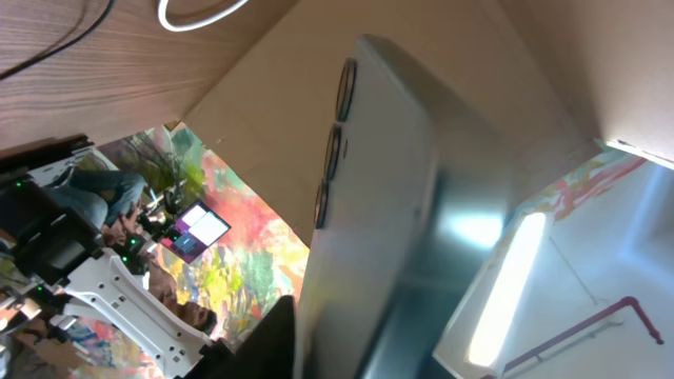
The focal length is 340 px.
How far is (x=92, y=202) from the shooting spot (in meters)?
1.381

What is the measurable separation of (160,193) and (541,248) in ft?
8.880

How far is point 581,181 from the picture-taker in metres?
2.425

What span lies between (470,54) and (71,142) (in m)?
0.806

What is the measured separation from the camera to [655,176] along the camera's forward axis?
231.4 centimetres

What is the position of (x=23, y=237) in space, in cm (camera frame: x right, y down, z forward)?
(-39.2, 5.8, 42.1)

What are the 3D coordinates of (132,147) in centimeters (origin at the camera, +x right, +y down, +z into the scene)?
(-138.6, -28.9, 228.7)

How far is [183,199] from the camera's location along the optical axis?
7.875ft

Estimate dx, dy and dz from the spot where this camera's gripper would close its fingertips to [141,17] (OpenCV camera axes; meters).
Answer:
(-0.224, -0.233, 0.292)

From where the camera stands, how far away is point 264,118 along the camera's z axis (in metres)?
0.892

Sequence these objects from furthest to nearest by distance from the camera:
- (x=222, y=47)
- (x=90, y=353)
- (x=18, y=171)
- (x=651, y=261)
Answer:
(x=90, y=353) > (x=651, y=261) > (x=222, y=47) > (x=18, y=171)

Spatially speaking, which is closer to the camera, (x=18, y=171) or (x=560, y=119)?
(x=18, y=171)

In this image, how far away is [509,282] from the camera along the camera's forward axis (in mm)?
2163

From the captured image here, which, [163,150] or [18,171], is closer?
[18,171]

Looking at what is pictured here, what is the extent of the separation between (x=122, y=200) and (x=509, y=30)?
1.716m

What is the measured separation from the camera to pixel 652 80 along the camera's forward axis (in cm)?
53.2

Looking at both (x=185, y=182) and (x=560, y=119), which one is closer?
(x=560, y=119)

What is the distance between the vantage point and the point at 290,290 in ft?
9.344

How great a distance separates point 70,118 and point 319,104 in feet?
1.737

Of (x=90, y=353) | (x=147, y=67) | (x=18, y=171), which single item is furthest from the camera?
(x=90, y=353)

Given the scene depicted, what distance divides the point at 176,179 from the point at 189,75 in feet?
6.110

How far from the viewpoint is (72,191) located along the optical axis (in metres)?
1.418

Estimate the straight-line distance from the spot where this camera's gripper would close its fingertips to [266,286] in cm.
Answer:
291.7

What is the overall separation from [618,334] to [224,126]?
269.6cm

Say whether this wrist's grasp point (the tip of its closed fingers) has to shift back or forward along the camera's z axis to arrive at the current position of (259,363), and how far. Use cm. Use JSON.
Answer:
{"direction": "back", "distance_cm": 3.6}

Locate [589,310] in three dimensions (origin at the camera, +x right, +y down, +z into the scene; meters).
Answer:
(1.762, 0.837, 2.366)

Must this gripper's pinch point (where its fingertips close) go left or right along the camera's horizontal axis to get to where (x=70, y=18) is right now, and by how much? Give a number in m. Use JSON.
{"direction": "left", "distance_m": 0.243}
